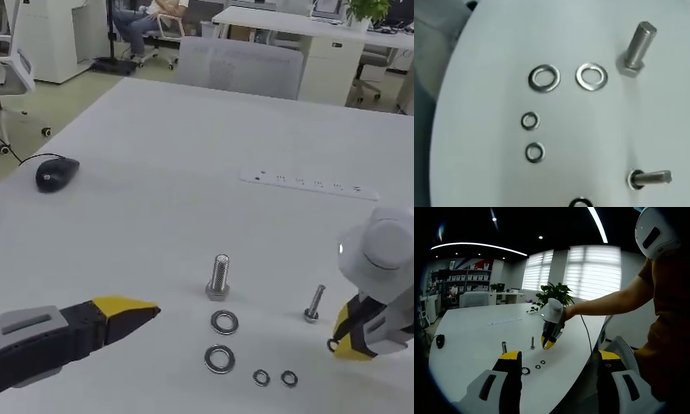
In the real scene, the large bolt located at x=638, y=47 and pixel x=688, y=198 are separated by 16.9 centimetres, point to point.
The scene depth at the small bolt located at x=650, y=177 is 10.0 centimetres.
Looking at pixel x=667, y=122 and pixel x=494, y=61, the camera sits closer to pixel x=667, y=122.
Pixel x=688, y=198 is at a depth of 11.6 centimetres.
The actual distance between the small bolt located at x=650, y=177 and pixel x=494, y=61 is close to 21.2 centimetres.
Of pixel x=679, y=109 and pixel x=529, y=196, the one sitting further away is pixel x=679, y=109.
The distance between the camera and pixel x=555, y=143 comes out to 15.7 centimetres.
As for pixel x=531, y=26 and the large bolt located at x=638, y=47, the farther away is pixel x=531, y=26.
